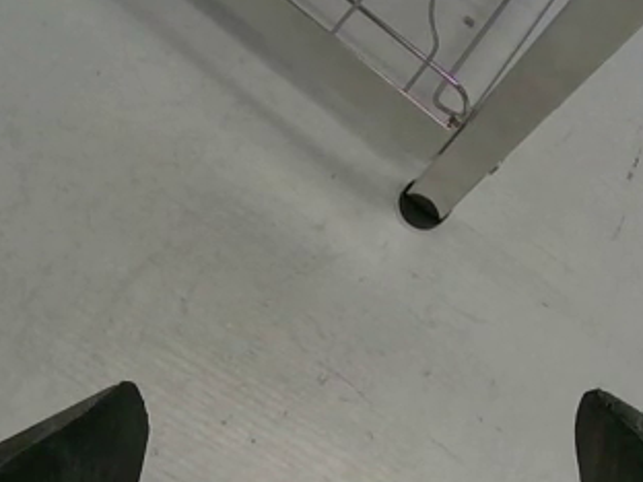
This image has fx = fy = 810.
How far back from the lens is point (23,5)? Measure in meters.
0.365 metres.
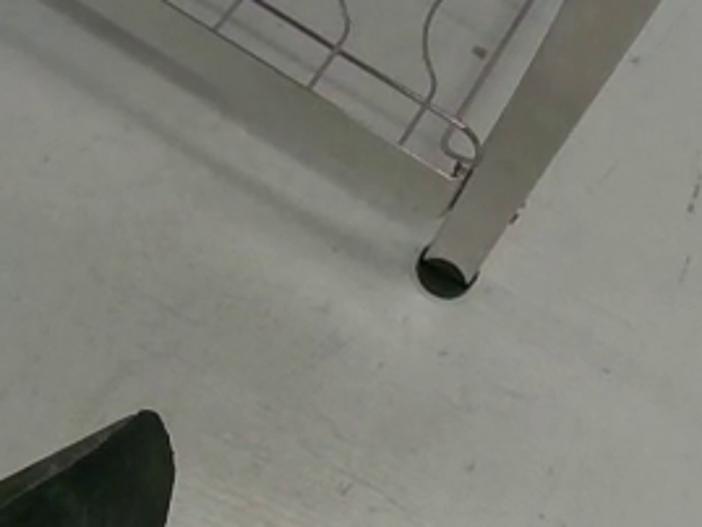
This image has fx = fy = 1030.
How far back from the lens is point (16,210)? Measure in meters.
0.385 metres.
